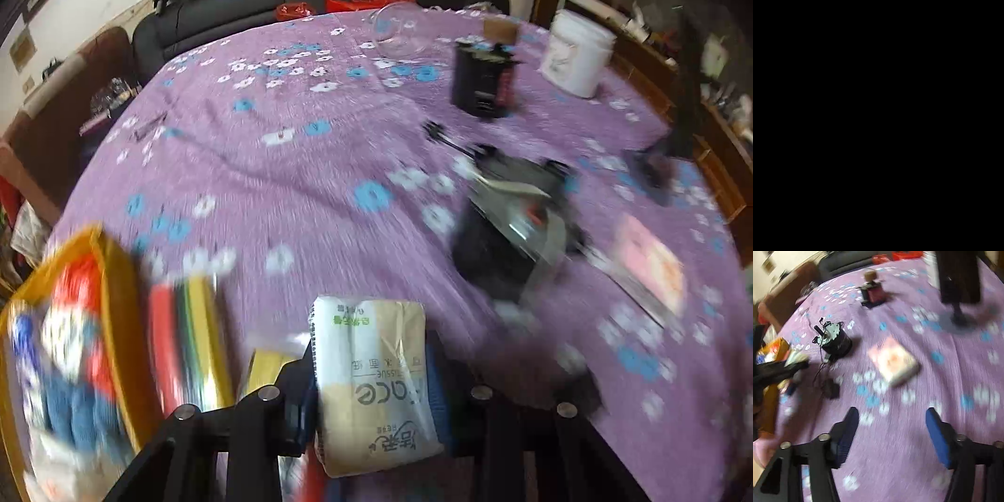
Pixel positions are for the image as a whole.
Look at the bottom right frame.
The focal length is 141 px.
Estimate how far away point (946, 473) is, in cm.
13.7
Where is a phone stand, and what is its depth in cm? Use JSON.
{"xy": [958, 267], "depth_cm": 15.8}
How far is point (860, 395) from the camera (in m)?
0.229
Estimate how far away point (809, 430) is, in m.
0.219
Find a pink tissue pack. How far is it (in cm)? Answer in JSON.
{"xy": [894, 361], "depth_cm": 21.3}
